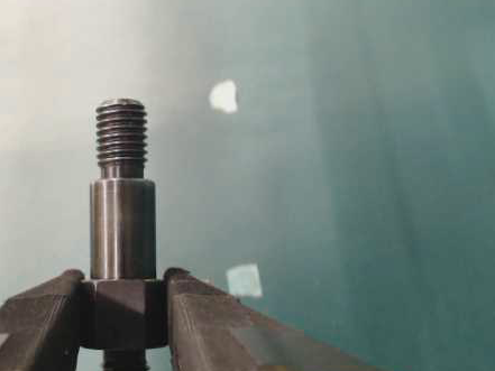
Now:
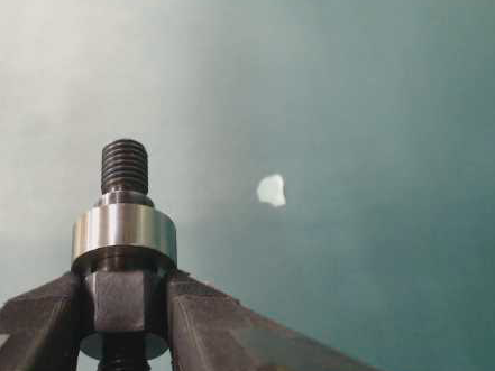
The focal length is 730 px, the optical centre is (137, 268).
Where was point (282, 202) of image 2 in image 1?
[235, 108]
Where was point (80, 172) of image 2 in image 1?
[39, 82]
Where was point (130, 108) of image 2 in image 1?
[87, 16]
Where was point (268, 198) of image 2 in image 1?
[221, 104]
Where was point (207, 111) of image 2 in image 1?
[163, 18]
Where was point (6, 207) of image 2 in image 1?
out of view
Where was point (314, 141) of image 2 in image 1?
[269, 46]
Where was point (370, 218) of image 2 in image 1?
[321, 121]
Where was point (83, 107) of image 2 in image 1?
[40, 16]
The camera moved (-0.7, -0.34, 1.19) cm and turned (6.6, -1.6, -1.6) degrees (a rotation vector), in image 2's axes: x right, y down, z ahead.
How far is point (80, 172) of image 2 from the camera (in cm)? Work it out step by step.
Match in image 1: (39, 82)
Lens distortion: small
Corrected for the turn = (39, 82) rotated by (-6.6, 1.6, 1.6) degrees = (66, 168)
Parallax in x = 66 - 80 = -14 px
Pixels from centre = 66 - 137 = -71 px
Depth = (focal length * move right - pixels from centre * move ahead) / parallax = (730 * (-0.7) - (-71) * 1.19) / (-14) = (-511 - (-84.49)) / (-14) = -426.51 / (-14) = 30.5 cm
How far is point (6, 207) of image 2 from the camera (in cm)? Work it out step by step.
Match in image 1: out of view, so can't triangulate
Estimated depth ~ 30.1 cm
